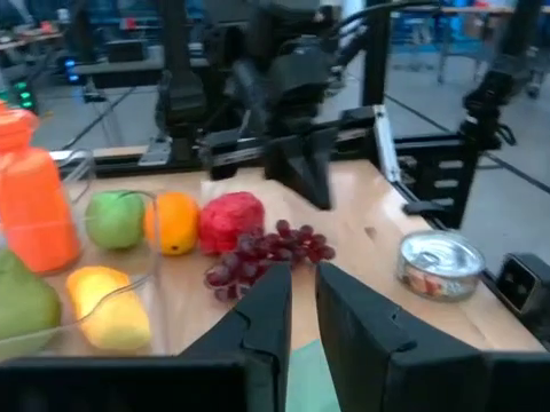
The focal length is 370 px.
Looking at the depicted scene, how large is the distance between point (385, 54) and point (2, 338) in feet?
2.162

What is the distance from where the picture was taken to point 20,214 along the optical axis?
398mm

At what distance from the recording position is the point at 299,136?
1.214ft

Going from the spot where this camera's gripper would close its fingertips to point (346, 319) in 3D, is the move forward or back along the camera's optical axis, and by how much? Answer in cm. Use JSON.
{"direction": "back", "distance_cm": 3.3}

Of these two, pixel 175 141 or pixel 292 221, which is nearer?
pixel 292 221

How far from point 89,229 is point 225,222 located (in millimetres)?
179

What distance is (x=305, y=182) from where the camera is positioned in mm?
360

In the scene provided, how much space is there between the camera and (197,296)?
0.404 metres

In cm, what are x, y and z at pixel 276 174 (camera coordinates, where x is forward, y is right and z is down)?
(38.0, 0.2, -3.2)

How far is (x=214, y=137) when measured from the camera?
1.194ft

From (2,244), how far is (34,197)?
0.078 meters

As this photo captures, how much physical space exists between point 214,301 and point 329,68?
26.3 cm

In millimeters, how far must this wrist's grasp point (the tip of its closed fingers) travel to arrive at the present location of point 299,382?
233

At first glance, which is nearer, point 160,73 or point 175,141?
point 175,141

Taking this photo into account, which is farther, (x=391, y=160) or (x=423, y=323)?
(x=391, y=160)

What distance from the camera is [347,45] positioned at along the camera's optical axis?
0.651 m

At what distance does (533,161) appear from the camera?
2.814 metres

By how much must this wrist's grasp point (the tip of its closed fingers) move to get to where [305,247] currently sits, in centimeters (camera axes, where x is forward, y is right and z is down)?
(32.3, 2.7, 2.8)

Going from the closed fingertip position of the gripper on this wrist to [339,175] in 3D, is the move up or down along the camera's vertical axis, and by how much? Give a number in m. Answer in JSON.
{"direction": "up", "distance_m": 0.075}

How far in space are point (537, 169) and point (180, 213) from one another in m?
3.020

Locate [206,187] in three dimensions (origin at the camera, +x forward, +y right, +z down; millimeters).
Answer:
(648, -119, -33)

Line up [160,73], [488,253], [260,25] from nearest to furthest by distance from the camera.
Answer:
1. [260,25]
2. [160,73]
3. [488,253]

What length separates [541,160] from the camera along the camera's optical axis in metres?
2.831

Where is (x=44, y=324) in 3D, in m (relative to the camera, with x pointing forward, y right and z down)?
(0.323, -0.206, 0.106)

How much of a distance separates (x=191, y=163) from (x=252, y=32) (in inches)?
14.94

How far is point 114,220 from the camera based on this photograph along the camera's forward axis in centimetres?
44.7

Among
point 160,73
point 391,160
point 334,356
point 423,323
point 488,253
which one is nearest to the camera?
point 423,323
